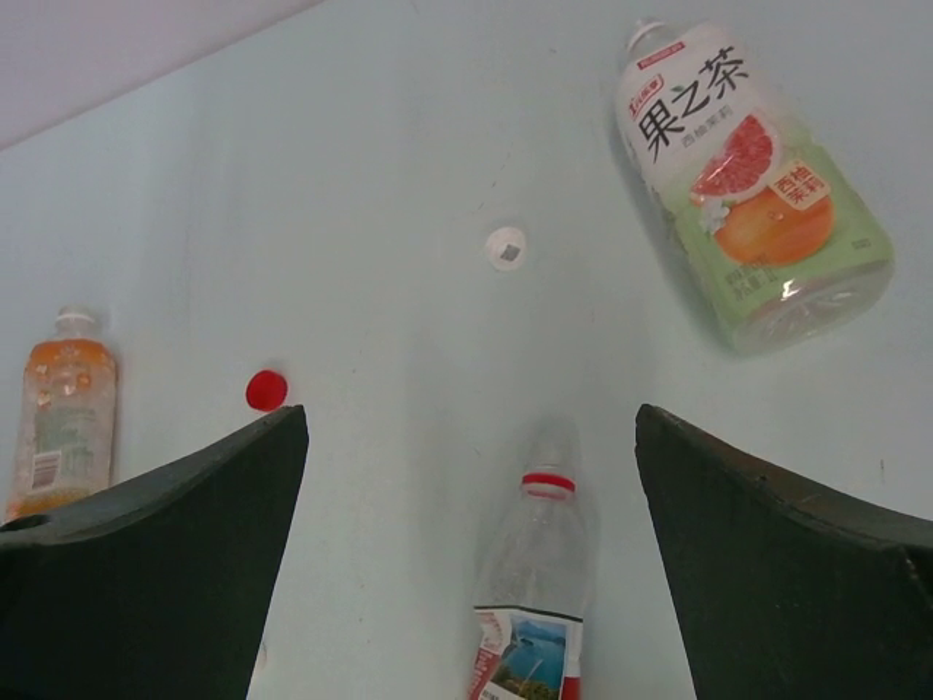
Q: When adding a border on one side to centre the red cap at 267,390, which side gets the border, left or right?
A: left
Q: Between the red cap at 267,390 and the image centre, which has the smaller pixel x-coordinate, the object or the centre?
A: the object
